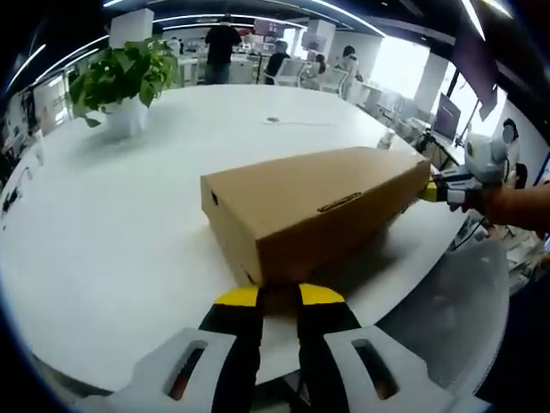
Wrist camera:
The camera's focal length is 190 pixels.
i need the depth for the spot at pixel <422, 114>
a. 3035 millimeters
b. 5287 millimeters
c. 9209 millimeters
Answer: a
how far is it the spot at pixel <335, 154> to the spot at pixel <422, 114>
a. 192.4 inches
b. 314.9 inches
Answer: a
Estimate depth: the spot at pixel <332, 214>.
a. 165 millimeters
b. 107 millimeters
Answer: b
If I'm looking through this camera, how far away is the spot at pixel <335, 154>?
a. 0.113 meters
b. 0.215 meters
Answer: b
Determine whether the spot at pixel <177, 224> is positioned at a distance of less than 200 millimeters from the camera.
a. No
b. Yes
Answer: a
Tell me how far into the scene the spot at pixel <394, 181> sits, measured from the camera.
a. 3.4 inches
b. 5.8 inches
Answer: b
